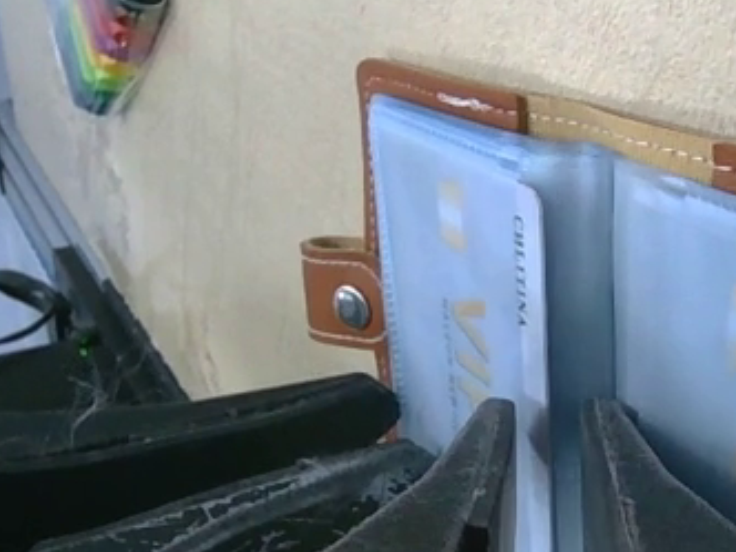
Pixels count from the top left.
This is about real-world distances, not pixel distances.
Query: How far is the spot at pixel <351, 134> from the spot at pixel <149, 118>?
Result: Best guess: 16.7 cm.
Query: Tell me the distance from the viewpoint to the spot at pixel <546, 502>.
Result: It's about 15.4 cm away.
Query: camera to the spot at pixel <488, 444> distance pls
Result: It's 11.8 cm away.
